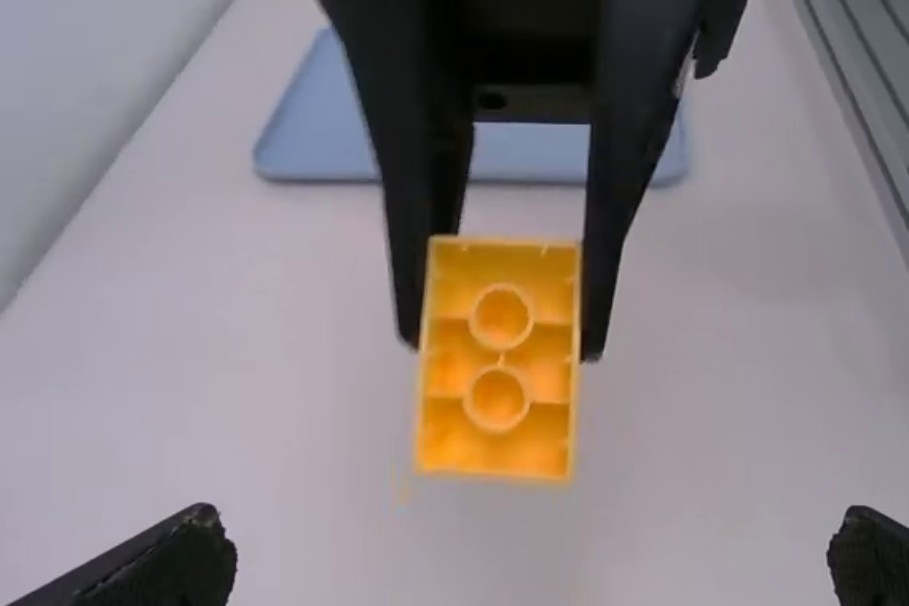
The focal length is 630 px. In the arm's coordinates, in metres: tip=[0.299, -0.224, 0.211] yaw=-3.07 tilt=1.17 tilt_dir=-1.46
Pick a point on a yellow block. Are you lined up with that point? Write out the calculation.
Yellow block: at (501, 308)
Where the gripper would land if it went straight down: below the picture
Offset right in the picture ≈ -0.005 m
Offset up in the picture ≈ 0.050 m
Picture right, in the arm's axes = (cos(yaw), sin(yaw)) = (cos(-3.07), sin(-3.07)) = (-0.997, -0.072)
Picture up, in the arm's axes = (-sin(yaw), cos(yaw)) = (0.072, -0.997)
Move = offset right × picture right + offset up × picture up = -0.005 × (-0.997, -0.072) + 0.050 × (0.072, -0.997) = (0.009, -0.049) m
Target = tip + move = (0.299, -0.224) + (0.009, -0.049) = (0.308, -0.273) m
Length of the move = √(0.009² + (-0.049)²) = 0.050 m
Lined up (within 0.02 m)? 0.050 ≥ 0.02, so no
